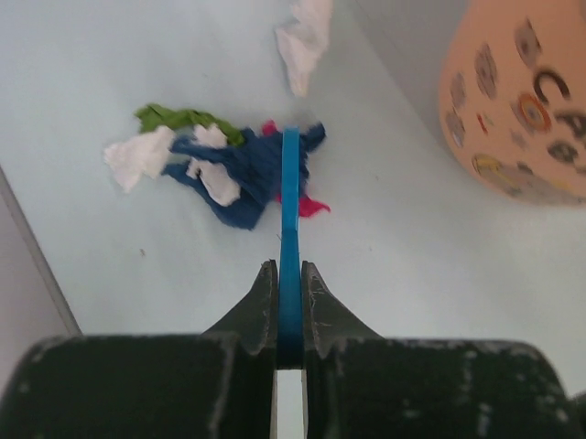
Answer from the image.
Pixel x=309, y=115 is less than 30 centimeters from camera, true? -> Nope.
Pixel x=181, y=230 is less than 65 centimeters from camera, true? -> Yep.
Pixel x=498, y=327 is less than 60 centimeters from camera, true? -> Yep.
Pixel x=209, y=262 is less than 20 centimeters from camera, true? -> Nope.
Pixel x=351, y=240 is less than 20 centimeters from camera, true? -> Nope.
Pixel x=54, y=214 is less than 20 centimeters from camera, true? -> Nope.
